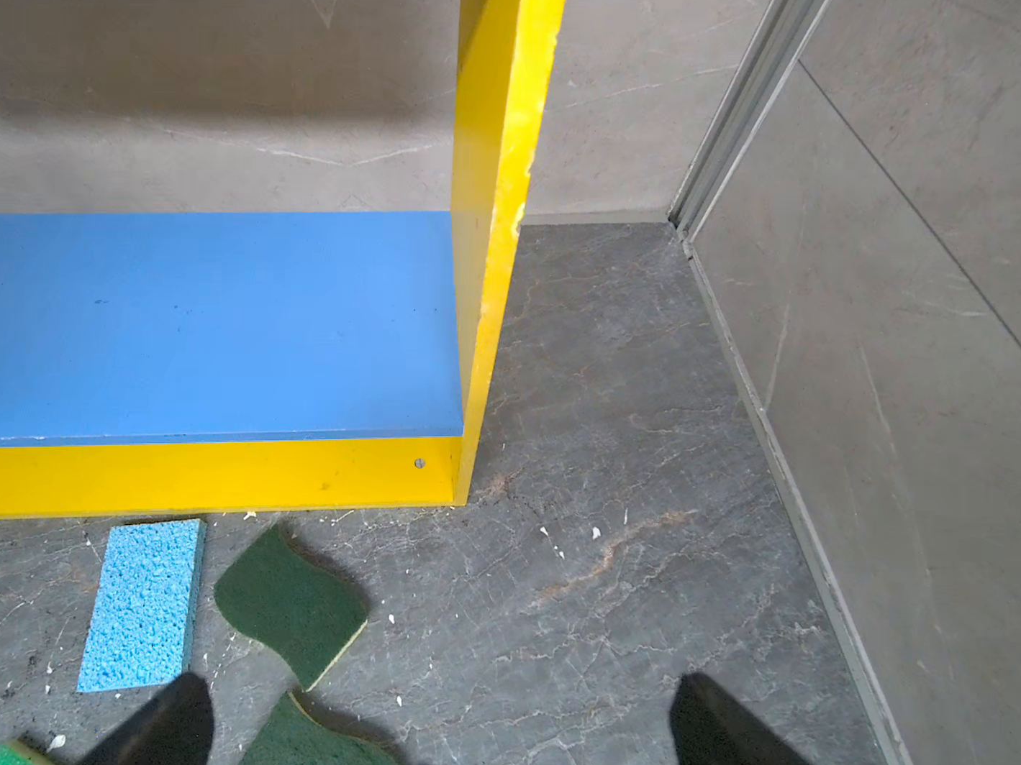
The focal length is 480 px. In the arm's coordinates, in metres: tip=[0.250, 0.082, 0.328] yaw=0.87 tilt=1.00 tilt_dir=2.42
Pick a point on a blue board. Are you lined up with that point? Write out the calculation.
Blue board: pixel (93, 328)
Spot straight below the gripper: (427, 712)
Offset right in the image ≈ -0.246 m
Offset up in the image ≈ 0.232 m
Image right, in the arm's axes = (cos(yaw), sin(yaw)) = (cos(0.87), sin(0.87)) = (0.645, 0.764)
Image up, in the arm's axes = (-sin(yaw), cos(yaw)) = (-0.764, 0.645)
Move = offset right · image right + offset up · image up = -0.246 · (0.645, 0.764) + 0.232 · (-0.764, 0.645) = (-0.336, -0.038) m
New position = tip + move = (0.250, 0.082) + (-0.336, -0.038) = (-0.086, 0.044) m
Distance to move = √((-0.336)² + (-0.038)²) = 0.338 m
Lined up (within 0.02 m)? 0.338 ≥ 0.02, so no
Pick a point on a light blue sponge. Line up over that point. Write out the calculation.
Light blue sponge: pixel (136, 652)
Spot straight below the gripper: (427, 712)
Offset right in the image ≈ -0.226 m
Offset up in the image ≈ 0.041 m
Image right, in the arm's axes = (cos(yaw), sin(yaw)) = (cos(0.87), sin(0.87)) = (0.645, 0.764)
Image up, in the arm's axes = (-sin(yaw), cos(yaw)) = (-0.764, 0.645)
Move = offset right · image right + offset up · image up = -0.226 · (0.645, 0.764) + 0.041 · (-0.764, 0.645) = (-0.177, -0.146) m
New position = tip + move = (0.250, 0.082) + (-0.177, -0.146) = (0.073, -0.064) m
Distance to move = √((-0.177)² + (-0.146)²) = 0.229 m
Lined up before the move (within 0.02 m)? 0.229 ≥ 0.02, so no
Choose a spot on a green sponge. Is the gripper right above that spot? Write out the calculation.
Green sponge: pixel (280, 601)
Spot straight below the gripper: (427, 712)
Offset right in the image ≈ -0.117 m
Offset up in the image ≈ 0.074 m
Image right, in the arm's axes = (cos(yaw), sin(yaw)) = (cos(0.87), sin(0.87)) = (0.645, 0.764)
Image up, in the arm's axes = (-sin(yaw), cos(yaw)) = (-0.764, 0.645)
Move = offset right · image right + offset up · image up = -0.117 · (0.645, 0.764) + 0.074 · (-0.764, 0.645) = (-0.132, -0.042) m
New position = tip + move = (0.250, 0.082) + (-0.132, -0.042) = (0.118, 0.040) m
Distance to move = √((-0.132)² + (-0.042)²) = 0.139 m
Lined up (within 0.02 m)? 0.139 ≥ 0.02, so no
